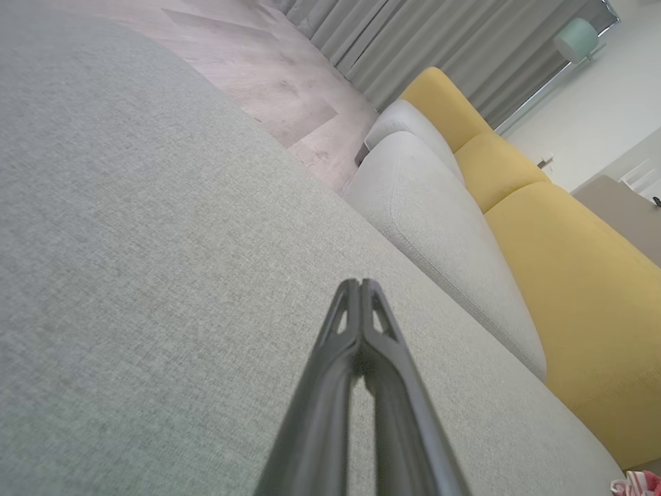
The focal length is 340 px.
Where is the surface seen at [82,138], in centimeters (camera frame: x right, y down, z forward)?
(-14.0, -6.2, 20.0)

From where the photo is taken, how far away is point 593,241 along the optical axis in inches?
37.48

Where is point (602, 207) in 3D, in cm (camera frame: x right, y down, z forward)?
(125.2, -18.9, 143.7)

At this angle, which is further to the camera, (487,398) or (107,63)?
(487,398)

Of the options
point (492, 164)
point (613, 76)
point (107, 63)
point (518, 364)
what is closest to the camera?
point (107, 63)

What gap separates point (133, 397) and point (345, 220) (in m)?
0.269

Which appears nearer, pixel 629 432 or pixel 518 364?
pixel 518 364

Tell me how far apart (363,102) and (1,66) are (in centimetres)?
327.8

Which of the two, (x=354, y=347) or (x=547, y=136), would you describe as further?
(x=547, y=136)

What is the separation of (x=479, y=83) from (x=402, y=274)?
3.474m

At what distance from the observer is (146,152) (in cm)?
22.6

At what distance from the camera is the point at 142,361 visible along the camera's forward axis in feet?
0.462

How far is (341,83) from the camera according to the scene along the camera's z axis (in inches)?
118.68

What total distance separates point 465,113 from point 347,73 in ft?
4.486

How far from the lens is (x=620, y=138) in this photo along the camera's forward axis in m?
1.636

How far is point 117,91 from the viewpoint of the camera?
0.828 ft

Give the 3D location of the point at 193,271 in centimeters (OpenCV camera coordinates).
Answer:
(-7.3, 1.2, 18.5)

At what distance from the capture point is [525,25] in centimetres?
286.8

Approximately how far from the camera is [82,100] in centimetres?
22.2

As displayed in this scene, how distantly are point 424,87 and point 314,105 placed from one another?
3.522 ft

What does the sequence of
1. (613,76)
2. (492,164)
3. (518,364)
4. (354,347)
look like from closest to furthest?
(354,347) → (518,364) → (492,164) → (613,76)

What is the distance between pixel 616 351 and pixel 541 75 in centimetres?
327.0

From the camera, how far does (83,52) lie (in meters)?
0.262
